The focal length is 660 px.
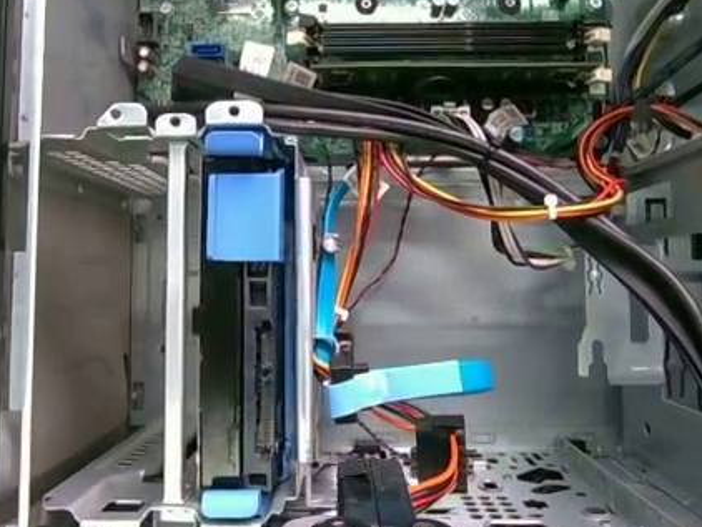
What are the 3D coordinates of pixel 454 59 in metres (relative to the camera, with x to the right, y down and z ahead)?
(0.053, -0.105, 0.333)

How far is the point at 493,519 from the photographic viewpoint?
0.804 feet

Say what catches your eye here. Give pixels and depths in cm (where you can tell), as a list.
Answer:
- orange-and-black power connector [438, 458]: 20.5 cm
- flat blue data cable [408, 393]
- disk [243, 321]: 19.8 cm

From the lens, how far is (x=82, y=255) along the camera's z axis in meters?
0.279

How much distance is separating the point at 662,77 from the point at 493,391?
0.179 metres

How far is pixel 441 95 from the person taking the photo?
31.5 cm

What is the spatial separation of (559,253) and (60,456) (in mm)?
229

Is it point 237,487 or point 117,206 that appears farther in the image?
point 117,206

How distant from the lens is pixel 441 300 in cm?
35.0

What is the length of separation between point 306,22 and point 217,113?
5.72 inches

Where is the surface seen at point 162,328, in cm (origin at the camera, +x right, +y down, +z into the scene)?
(-10.0, 3.4, 34.6)

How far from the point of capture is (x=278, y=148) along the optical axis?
20.4 cm

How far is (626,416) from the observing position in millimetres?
329

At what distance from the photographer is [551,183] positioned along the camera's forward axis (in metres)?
0.264

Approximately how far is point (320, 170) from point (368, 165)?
0.071 m

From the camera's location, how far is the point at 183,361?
0.197m

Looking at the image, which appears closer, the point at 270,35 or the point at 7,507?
the point at 7,507
